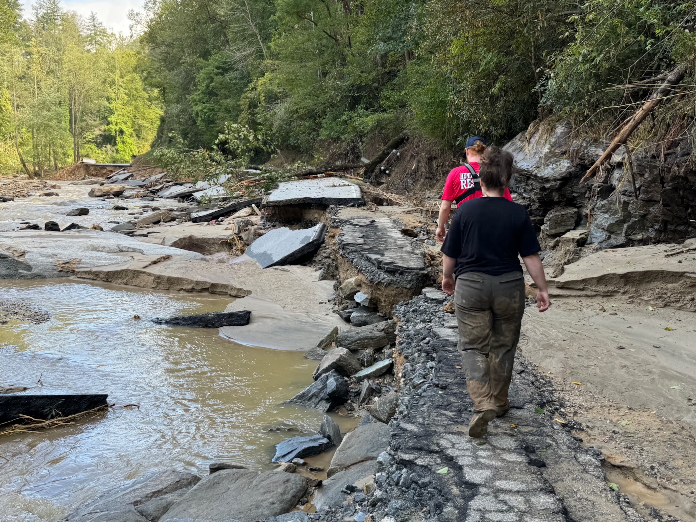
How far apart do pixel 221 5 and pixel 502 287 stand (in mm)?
35551

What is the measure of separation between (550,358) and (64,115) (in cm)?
5171

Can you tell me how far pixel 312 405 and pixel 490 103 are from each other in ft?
28.4

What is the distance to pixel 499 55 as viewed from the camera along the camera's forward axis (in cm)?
1106

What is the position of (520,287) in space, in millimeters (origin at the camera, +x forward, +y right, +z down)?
(3757, 1063, 161)

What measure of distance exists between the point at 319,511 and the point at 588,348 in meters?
3.45

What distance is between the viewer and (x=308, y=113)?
25.3 metres

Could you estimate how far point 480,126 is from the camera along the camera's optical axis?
43.2 ft

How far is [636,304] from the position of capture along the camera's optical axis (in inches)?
285

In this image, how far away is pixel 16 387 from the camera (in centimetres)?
630

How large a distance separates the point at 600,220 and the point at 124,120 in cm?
6053

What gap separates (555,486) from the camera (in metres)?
3.21

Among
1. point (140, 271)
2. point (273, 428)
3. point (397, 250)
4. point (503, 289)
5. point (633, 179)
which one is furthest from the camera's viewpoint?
point (140, 271)

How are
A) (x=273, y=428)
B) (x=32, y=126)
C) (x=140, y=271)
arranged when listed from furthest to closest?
(x=32, y=126) > (x=140, y=271) > (x=273, y=428)

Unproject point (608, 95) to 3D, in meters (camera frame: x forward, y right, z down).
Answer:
(9.05, 3.92, -2.50)

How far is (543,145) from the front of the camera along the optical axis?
34.3 feet

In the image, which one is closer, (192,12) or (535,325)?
(535,325)

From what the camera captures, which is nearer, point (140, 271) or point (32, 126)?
point (140, 271)

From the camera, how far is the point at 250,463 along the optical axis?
5.20 m

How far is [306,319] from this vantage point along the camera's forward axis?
9.29m

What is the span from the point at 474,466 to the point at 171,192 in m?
24.3

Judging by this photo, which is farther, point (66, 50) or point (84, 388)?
point (66, 50)

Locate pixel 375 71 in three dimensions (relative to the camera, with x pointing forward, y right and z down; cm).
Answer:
(2209, 102, -708)
